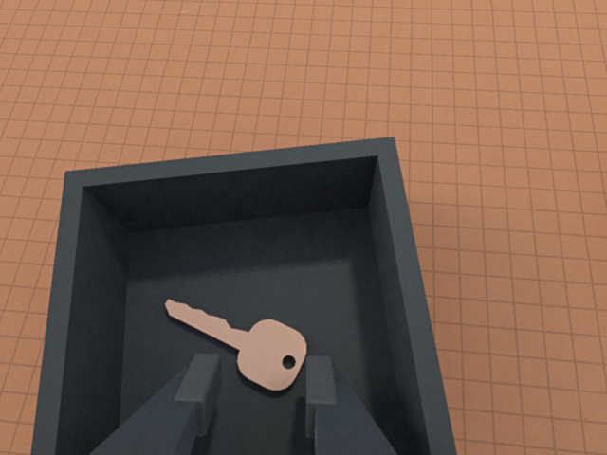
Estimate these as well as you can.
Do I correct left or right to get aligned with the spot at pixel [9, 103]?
left
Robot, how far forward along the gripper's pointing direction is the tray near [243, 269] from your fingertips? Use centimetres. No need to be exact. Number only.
3
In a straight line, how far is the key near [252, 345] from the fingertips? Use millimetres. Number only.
14
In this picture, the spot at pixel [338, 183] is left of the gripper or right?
right
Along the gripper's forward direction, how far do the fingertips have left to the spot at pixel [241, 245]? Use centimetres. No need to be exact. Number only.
4
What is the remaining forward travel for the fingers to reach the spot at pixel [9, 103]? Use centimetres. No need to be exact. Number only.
8
